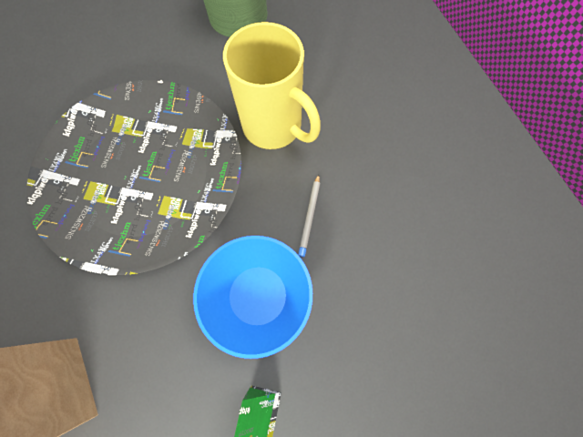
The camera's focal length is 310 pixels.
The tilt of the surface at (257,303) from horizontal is 0 deg.
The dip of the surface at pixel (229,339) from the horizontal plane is 60 deg.
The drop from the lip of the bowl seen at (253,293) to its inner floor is 1.5 inches.
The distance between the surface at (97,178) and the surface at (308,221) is 10.1 inches.
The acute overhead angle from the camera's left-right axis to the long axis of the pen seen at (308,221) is 78 deg.
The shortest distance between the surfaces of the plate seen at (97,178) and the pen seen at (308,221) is 3.3 inches.
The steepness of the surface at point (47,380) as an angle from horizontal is 90 deg.
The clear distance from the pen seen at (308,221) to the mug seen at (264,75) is 1.6 inches.
